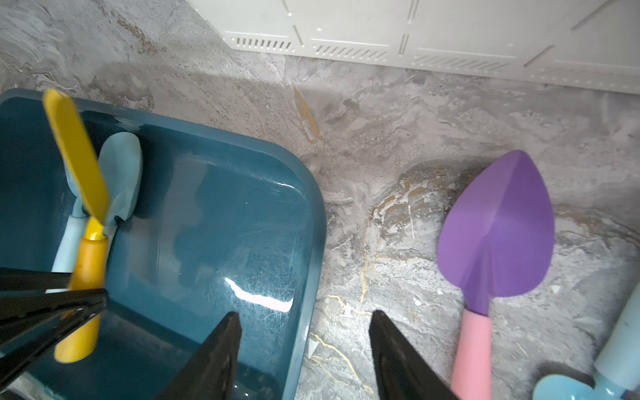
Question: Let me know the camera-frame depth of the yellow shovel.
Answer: The photo places the yellow shovel at a depth of 18.1 cm.

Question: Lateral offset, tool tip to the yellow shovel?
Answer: Centering the tool tip on the yellow shovel calls for a sideways translation of 18.9 cm left.

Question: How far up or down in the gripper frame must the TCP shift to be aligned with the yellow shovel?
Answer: In the wrist view, the vertical jog that puts the tool tip in line with the yellow shovel is 9.4 cm down.

